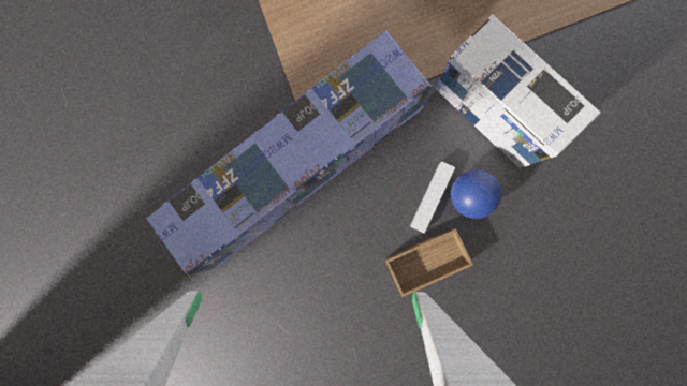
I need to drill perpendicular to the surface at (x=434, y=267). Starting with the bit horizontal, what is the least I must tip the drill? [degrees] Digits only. 89
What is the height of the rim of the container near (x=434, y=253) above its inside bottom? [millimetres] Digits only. 18
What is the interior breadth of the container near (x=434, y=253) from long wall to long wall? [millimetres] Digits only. 31
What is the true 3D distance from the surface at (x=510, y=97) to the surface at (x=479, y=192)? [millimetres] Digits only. 81
